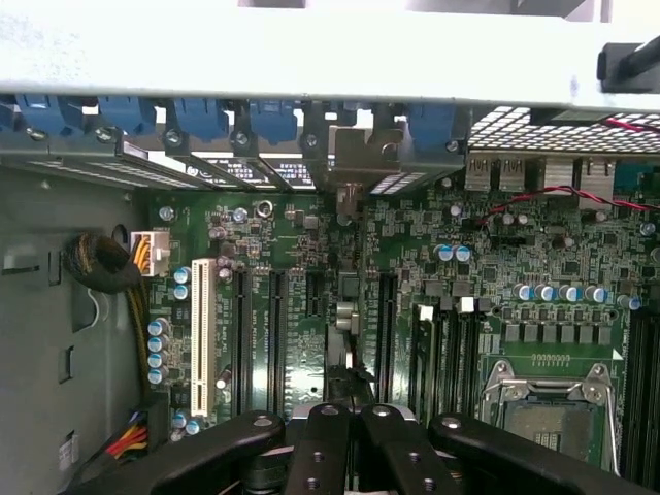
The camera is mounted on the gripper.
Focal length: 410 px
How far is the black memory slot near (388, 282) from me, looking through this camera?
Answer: 8.9 in
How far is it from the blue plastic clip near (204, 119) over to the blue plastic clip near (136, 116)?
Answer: 0.7 in
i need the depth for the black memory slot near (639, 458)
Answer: 9.1 in
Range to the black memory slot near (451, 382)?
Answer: 9.1 in
